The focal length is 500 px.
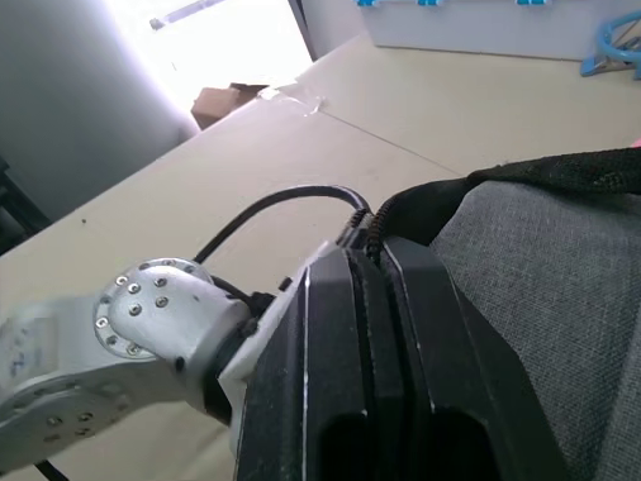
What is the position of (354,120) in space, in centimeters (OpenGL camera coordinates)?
(3.6, 12.9, -53.3)

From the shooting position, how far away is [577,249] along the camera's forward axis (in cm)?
10.6

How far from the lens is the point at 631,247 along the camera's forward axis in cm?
10.5

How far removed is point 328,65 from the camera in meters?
0.680

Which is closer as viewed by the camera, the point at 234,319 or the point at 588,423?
the point at 588,423

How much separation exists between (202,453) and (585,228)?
0.253 m

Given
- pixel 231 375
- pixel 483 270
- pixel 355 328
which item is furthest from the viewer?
pixel 231 375

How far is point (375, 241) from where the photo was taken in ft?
0.346

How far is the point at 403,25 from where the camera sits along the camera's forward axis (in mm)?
597

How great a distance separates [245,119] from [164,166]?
11.9cm

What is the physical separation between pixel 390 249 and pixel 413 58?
0.558m

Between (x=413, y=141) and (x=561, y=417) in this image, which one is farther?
(x=413, y=141)

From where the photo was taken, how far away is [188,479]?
282 mm

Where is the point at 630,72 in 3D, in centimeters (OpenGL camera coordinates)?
(26.7, 14.5, -42.0)

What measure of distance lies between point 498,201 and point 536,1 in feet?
1.359

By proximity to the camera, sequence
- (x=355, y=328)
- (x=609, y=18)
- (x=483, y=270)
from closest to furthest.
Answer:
(x=355, y=328) → (x=483, y=270) → (x=609, y=18)

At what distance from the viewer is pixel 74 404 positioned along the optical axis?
209 mm

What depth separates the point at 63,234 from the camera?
57.9 cm

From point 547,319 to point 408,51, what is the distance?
58.3 centimetres

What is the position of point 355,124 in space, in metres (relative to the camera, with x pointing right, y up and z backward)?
(0.037, 0.123, -0.525)

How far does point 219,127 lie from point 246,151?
0.350 ft

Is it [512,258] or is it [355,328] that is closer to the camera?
[355,328]

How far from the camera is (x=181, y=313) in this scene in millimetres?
209
